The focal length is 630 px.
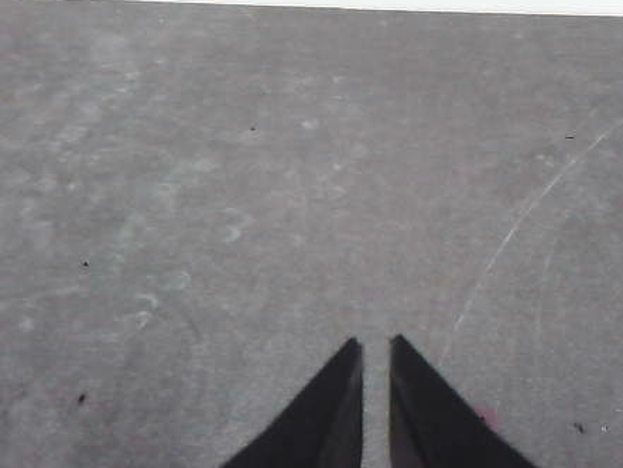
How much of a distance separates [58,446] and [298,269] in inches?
5.18

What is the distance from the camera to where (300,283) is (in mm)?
320

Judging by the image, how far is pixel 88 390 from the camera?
26.9 centimetres

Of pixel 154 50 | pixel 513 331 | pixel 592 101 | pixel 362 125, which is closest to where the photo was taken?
pixel 513 331

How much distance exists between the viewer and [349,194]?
1.263 ft

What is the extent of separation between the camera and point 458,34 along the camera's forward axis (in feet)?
2.029

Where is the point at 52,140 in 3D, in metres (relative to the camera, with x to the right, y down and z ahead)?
(-0.171, -0.063, 0.444)

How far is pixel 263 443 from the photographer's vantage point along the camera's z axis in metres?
0.086

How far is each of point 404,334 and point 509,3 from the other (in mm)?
506

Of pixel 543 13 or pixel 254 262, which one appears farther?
pixel 543 13

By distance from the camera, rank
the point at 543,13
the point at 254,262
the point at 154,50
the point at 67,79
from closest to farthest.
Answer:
the point at 254,262
the point at 67,79
the point at 154,50
the point at 543,13

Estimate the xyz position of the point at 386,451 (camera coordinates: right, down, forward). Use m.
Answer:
(0.028, 0.081, 0.241)

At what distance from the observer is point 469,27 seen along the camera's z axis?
639 millimetres

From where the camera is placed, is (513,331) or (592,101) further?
(592,101)

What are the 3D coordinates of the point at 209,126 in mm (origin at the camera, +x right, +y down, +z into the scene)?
(-72, -77, 461)

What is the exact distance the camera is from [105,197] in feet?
1.268

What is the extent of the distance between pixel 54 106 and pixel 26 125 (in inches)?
1.22

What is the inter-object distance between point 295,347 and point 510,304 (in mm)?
106

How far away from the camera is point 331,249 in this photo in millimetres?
342

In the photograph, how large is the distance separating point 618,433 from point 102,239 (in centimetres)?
26.5

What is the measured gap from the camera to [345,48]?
58.8 cm

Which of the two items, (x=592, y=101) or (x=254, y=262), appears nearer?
(x=254, y=262)

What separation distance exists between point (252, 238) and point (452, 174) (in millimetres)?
139
